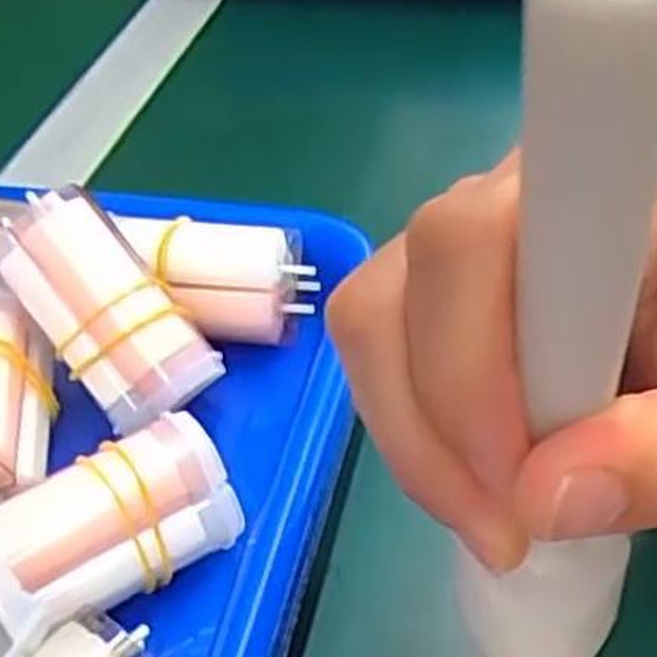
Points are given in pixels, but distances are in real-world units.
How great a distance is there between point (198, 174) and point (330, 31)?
4.22 inches

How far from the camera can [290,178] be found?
23.82 inches

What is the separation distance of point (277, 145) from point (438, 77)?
98mm

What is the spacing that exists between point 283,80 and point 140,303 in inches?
12.45

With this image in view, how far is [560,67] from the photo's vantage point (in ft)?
0.36

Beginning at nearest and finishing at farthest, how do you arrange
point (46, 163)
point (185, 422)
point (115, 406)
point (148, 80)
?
point (185, 422) < point (115, 406) < point (46, 163) < point (148, 80)

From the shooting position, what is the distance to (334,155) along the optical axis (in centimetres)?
59.9

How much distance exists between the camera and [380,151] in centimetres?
60.1

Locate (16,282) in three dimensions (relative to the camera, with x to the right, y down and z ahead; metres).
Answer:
(-0.084, -0.012, 0.277)

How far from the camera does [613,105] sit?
0.370ft

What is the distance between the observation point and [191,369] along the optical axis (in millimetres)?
271

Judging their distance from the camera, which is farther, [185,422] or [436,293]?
[185,422]

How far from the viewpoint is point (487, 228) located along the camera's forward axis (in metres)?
0.14

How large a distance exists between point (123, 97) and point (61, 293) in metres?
0.27

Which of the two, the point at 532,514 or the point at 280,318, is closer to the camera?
the point at 532,514

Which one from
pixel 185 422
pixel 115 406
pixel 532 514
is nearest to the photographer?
pixel 532 514

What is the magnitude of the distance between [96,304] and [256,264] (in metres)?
0.06

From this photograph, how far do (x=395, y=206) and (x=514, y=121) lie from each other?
3.40 inches

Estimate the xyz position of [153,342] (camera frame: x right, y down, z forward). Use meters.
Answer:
(-0.046, 0.004, 0.268)

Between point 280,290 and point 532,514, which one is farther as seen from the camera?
point 280,290

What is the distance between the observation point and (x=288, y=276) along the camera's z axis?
306mm

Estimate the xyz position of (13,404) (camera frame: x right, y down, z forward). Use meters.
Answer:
(-0.081, 0.020, 0.263)

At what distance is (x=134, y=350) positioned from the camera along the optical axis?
26.7cm
